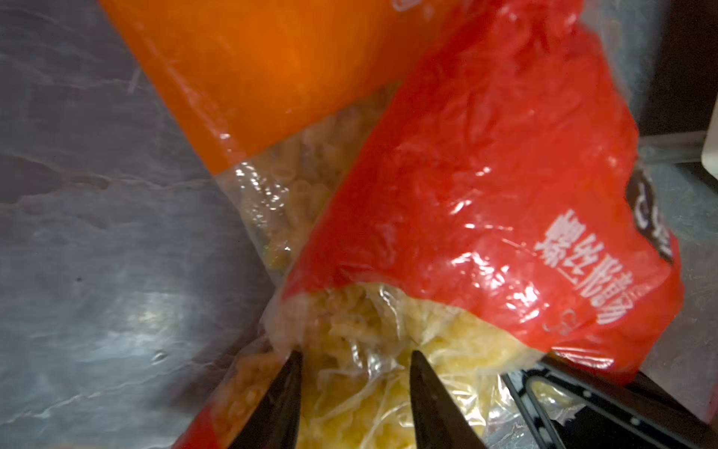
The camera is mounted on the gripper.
How much more remote from the camera is the spot at (x=629, y=39) than the spot at (x=267, y=299)?
The spot at (x=629, y=39) is 3.7 inches farther back.
how far away is the spot at (x=649, y=31) from the camera in this shot
Approximately 9.1 inches.
What depth would a depth sensor at the camera report for the spot at (x=300, y=368)?
I'd say 3.5 inches.
How far is the spot at (x=145, y=95) from where the picture was taken?
3.9 inches.
Could you estimate how far the spot at (x=80, y=295) is from the camera?
Estimated at 3.9 inches.
What distance separates the spot at (x=150, y=143) from the camera?
Close to 4.0 inches.
